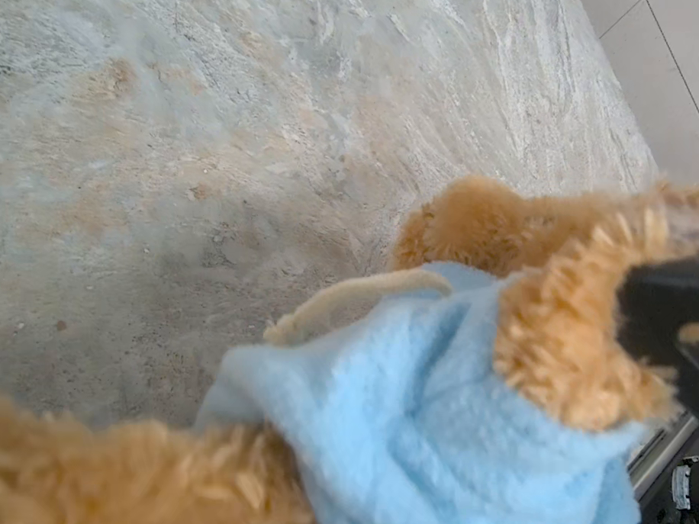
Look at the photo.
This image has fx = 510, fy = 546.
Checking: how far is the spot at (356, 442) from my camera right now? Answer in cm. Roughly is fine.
10 cm from the camera.
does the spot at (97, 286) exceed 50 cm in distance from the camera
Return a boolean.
false
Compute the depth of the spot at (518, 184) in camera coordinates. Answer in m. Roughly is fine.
Looks like 0.42 m.
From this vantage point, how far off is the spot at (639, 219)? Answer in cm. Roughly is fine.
I'd say 9 cm.
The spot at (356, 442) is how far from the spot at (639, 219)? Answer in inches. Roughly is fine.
Roughly 3 in in a straight line.
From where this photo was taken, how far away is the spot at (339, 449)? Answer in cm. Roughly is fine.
About 10 cm from the camera.
